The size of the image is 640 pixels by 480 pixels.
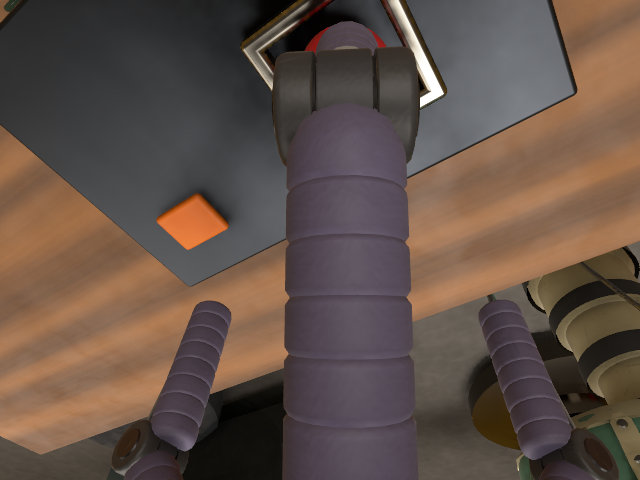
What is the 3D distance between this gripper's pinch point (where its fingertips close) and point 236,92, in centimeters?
6.6

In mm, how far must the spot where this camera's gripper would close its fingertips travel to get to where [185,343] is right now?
61

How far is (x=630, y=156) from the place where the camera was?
0.692 feet

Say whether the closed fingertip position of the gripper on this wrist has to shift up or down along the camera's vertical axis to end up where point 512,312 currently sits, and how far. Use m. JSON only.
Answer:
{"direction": "down", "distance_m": 0.021}

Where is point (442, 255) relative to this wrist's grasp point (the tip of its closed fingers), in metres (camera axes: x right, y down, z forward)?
(0.065, 0.007, 0.125)

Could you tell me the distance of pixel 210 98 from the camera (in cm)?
14.6

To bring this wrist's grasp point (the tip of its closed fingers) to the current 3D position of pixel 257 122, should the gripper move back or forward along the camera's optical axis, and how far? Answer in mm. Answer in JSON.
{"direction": "forward", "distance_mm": 19}

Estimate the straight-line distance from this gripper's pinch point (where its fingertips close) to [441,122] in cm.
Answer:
5.6

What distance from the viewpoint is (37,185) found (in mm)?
240

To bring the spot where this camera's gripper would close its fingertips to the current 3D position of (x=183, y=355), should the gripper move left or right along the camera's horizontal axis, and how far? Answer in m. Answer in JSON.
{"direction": "left", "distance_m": 0.052}

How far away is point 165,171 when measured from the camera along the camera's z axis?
16.6cm

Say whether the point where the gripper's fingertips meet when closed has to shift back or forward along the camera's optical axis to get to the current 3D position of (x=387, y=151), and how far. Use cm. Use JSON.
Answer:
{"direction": "back", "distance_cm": 8.9}

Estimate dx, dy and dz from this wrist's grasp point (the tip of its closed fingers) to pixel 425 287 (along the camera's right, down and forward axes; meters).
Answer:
(0.059, 0.029, 0.143)

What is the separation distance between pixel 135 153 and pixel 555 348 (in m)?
1.55

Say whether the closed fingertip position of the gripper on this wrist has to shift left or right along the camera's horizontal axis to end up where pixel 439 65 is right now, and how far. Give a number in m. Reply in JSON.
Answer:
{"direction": "right", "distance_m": 0.029}

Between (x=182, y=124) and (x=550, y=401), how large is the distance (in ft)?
0.48

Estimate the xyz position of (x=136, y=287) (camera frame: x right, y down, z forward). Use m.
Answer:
(-0.125, 0.032, 0.289)

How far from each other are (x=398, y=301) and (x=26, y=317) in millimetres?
359

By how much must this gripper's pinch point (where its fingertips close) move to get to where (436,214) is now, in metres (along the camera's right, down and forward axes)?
(0.056, -0.017, 0.106)

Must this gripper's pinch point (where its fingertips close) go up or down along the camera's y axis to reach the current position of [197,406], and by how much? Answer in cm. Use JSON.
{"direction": "down", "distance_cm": 4.6}
